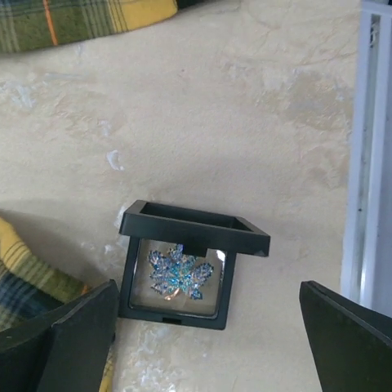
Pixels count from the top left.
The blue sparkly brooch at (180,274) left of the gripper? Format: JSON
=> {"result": true}
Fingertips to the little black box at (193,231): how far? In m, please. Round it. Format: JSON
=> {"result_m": 0.03}
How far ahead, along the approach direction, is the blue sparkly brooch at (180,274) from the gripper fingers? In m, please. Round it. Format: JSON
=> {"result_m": 0.05}
